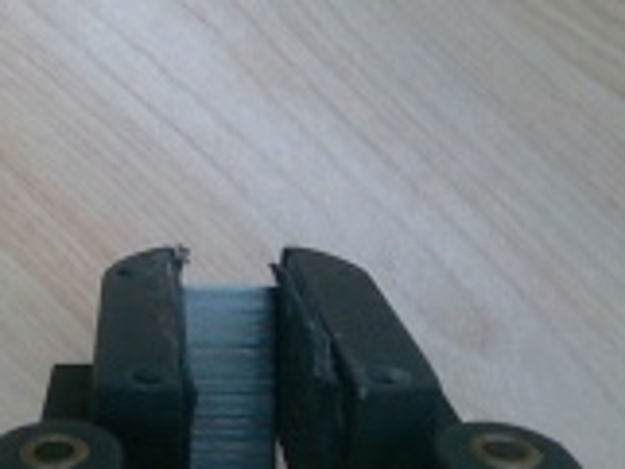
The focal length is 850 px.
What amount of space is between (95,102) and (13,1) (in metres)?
0.024

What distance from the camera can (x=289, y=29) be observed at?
0.152 meters

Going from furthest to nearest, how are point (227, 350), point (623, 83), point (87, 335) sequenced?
1. point (623, 83)
2. point (87, 335)
3. point (227, 350)

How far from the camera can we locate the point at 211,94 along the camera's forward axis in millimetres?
148

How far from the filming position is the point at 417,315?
14.5 centimetres

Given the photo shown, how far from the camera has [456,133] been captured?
0.501 feet

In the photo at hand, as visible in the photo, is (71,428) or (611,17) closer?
(71,428)

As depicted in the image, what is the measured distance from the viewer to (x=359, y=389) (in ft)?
0.247

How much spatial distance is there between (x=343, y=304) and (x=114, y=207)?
2.53 inches

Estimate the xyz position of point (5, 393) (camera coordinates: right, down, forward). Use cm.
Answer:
(-5.1, 2.6, 13.2)

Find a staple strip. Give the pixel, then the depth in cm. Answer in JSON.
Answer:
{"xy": [234, 428], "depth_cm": 10.0}

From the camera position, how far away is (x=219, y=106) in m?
0.148

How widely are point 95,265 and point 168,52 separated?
4.0 cm

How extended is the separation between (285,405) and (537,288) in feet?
0.220

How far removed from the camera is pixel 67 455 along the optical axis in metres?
0.069

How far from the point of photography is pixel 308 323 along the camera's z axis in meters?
0.088

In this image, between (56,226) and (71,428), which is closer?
(71,428)

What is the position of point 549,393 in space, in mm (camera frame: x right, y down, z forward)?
(38, 26, 146)
